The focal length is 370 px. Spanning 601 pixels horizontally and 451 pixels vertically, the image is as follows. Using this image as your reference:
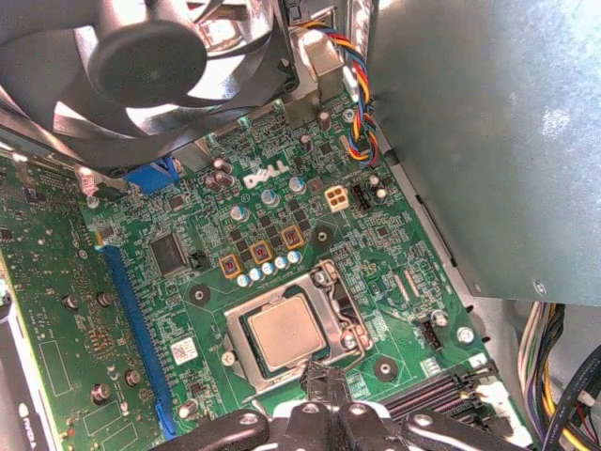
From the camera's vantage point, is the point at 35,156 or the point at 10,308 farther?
the point at 35,156

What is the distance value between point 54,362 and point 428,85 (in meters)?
0.179

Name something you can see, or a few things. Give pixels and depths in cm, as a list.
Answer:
- fan (140, 67): 11.5 cm
- cpu (287, 334): 19.5 cm

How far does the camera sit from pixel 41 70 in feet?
0.362

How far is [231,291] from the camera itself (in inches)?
8.17

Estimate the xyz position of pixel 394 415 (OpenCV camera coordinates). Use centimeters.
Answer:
(4.6, 9.2, 18.2)

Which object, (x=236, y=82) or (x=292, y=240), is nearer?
(x=236, y=82)

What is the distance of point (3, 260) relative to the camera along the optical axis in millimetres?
144

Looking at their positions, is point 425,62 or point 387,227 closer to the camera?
point 425,62

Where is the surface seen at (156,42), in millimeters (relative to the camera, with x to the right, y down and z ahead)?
(-43, -56, 110)

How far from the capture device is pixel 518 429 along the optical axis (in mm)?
164

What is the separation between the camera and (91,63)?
0.108 metres

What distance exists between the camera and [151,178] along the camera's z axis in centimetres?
20.7

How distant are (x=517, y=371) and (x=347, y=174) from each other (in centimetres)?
13.8

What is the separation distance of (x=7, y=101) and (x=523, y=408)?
0.827 feet

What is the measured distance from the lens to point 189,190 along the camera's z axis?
0.719 ft

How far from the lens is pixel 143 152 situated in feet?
0.532

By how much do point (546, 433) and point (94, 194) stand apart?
0.843ft
